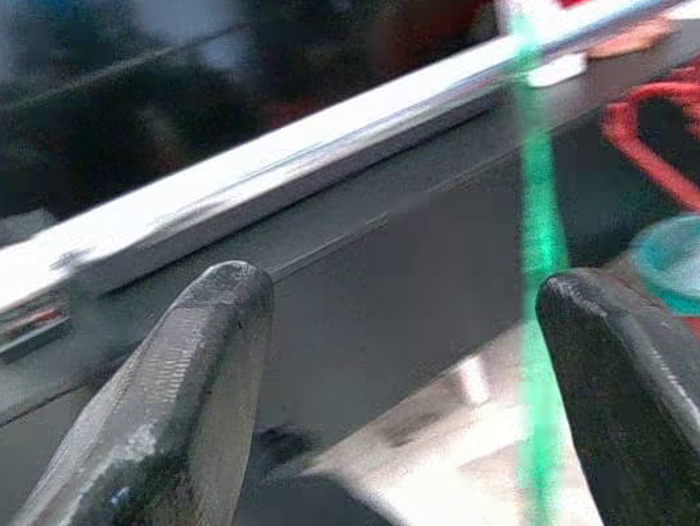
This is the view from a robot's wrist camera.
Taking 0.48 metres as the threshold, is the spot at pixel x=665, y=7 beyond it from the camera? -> no
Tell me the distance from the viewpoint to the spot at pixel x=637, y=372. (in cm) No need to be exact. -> roughly 7 centimetres
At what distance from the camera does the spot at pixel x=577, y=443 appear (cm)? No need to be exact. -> roughly 9 centimetres
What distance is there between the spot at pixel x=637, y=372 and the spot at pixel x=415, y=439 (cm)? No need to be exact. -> roughly 106 centimetres
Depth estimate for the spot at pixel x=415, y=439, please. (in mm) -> roughly 1061 millimetres
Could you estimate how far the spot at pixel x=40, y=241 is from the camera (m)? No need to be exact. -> roughly 0.25 metres
